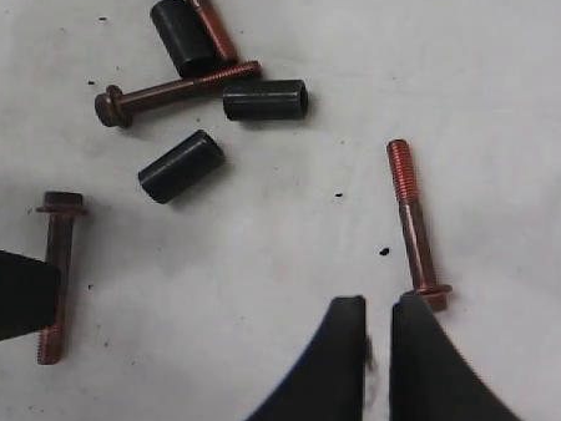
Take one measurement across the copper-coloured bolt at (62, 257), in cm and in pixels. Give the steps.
Actual span: about 7.3 cm
Edge pixels: (62, 192), (62, 355)
Apparent span = 355 - 192 = 163 px
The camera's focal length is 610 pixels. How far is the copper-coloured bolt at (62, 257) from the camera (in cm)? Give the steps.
Distance from the camera = focal length * actual span / apparent span = 610 * 7.3 / 163 = 27.3 cm
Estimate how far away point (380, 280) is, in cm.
26.3
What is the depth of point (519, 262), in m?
0.257
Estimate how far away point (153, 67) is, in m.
0.295
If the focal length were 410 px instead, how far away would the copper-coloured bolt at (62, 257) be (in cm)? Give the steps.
Distance from the camera = focal length * actual span / apparent span = 410 * 7.3 / 163 = 18.4 cm
